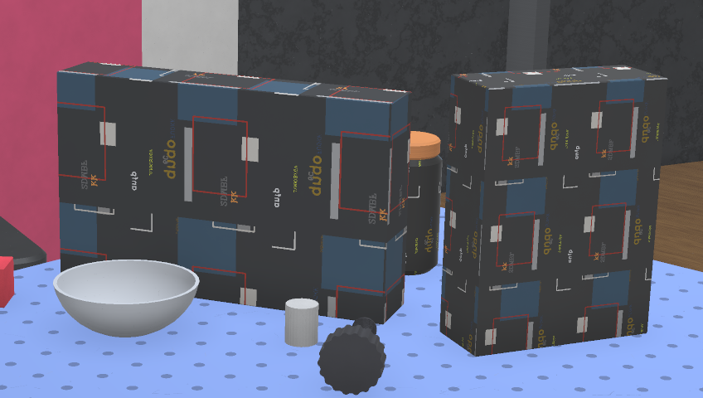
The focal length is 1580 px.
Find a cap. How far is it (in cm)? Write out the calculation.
Pixel: (301, 322)
Edges: (301, 298), (301, 347)
Span in the image = 347 − 298 = 49 px
Physical span ≈ 3.8 cm
Depth = focal length × physical span ÷ span in the image = 1580 × 3.8 ÷ 49 = 122.5 cm
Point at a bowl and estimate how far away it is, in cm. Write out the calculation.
Pixel: (126, 288)
Edges: (58, 298), (192, 298)
Span in the image = 192 − 58 = 134 px
Physical span ≈ 10.4 cm
Depth = focal length × physical span ÷ span in the image = 1580 × 10.4 ÷ 134 = 122.6 cm
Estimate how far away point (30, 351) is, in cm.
121.7
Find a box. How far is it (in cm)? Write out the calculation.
Pixel: (239, 183)
Edges: (59, 176), (407, 208)
Span in the image = √((407 − 59)² + (208 − 176)²) = 349 px
Physical span ≈ 30.4 cm
Depth = focal length × physical span ÷ span in the image = 1580 × 30.4 ÷ 349 = 137.6 cm
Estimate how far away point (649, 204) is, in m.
1.26
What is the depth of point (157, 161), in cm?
133.1
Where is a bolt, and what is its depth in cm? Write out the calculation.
Pixel: (352, 357)
Edges: (337, 328), (367, 390)
Span in the image = √((367 − 337)² + (390 − 328)²) = 69 px
Physical span ≈ 5.0 cm
Depth = focal length × physical span ÷ span in the image = 1580 × 5.0 ÷ 69 = 114.5 cm
